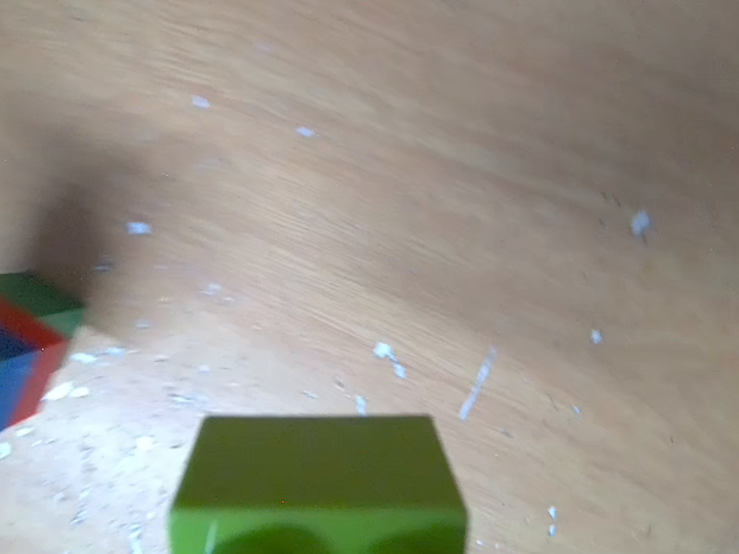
Question: Give me the direct distance from the spot at pixel (400,213) to the spot at pixel (610,57). (Unit: centimetres)
Answer: 9.4 cm

Question: What's the z-distance of the spot at pixel (327,303) from the camera, in centimetres?
Answer: 22.1 cm

Question: What distance separates the spot at pixel (732,528) from the camera, in centimetres?
Answer: 22.7 cm

Question: If I'm looking through this camera, how far away is the spot at pixel (480,456), in centimetres?
Answer: 22.4 cm

